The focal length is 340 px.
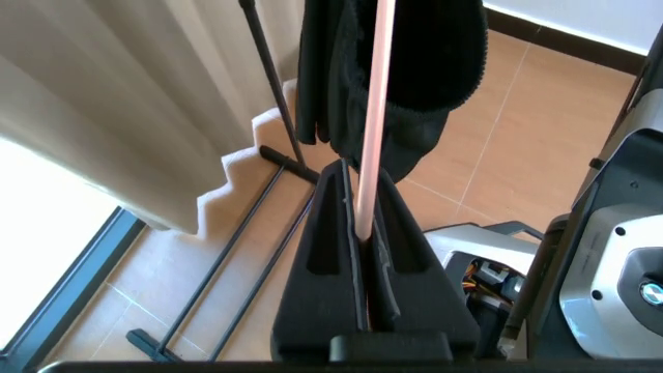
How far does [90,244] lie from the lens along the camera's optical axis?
118.3 cm

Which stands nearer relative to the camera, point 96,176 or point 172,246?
point 96,176

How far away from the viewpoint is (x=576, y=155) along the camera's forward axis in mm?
1258

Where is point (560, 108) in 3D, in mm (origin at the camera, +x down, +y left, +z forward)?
(-322, -937, 1345)

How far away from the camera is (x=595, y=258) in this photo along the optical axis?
291 mm

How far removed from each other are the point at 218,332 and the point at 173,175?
515 millimetres

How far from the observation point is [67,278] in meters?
1.149

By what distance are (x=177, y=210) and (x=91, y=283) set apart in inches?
16.20

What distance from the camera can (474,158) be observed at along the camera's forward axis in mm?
1298

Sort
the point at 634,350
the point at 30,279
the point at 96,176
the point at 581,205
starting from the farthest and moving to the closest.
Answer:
the point at 30,279 > the point at 96,176 > the point at 581,205 > the point at 634,350

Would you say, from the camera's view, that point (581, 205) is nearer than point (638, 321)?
No

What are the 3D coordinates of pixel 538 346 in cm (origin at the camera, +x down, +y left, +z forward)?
(13.0, -17.3, 27.5)

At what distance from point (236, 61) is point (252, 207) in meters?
0.528

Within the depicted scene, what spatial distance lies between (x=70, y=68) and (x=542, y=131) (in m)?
1.477

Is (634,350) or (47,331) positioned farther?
(47,331)

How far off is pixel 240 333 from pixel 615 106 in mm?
1629

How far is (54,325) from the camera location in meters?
1.103

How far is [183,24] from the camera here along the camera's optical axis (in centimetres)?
71.3

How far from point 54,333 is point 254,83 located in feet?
3.426

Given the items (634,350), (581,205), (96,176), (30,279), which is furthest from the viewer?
(30,279)

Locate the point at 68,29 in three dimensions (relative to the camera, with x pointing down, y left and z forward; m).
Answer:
(-0.260, 0.422, 0.551)

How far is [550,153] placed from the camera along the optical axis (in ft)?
4.170

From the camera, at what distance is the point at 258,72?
3.232 feet
